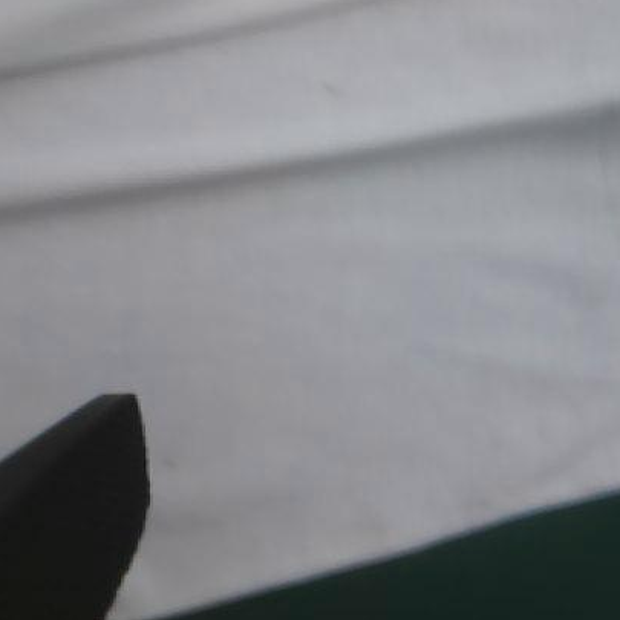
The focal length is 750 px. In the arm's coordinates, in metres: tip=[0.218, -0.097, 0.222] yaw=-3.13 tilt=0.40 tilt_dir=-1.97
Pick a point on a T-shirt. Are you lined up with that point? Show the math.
T-shirt: at (381, 300)
Where the gripper would land: (340, 338)
Error right in the picture ≈ 0.015 m
Error up in the picture ≈ 0.013 m
Picture right, in the arm's axes = (cos(yaw), sin(yaw)) = (cos(-3.13), sin(-3.13)) = (-1.000, -0.012)
Picture up, in the arm's axes = (-sin(yaw), cos(yaw)) = (0.012, -1.000)
Move = error right × picture right + error up × picture up = 0.015 × (-1.000, -0.012) + 0.013 × (0.012, -1.000) = (-0.015, -0.013) m
Target = tip + move = (0.218, -0.097) + (-0.015, -0.013) = (0.203, -0.110) m
Length of the move = √((-0.015)² + (-0.013)²) = 0.01985 m
Lined up (within 0.02 m)? 0.01985 < 0.02, so yes
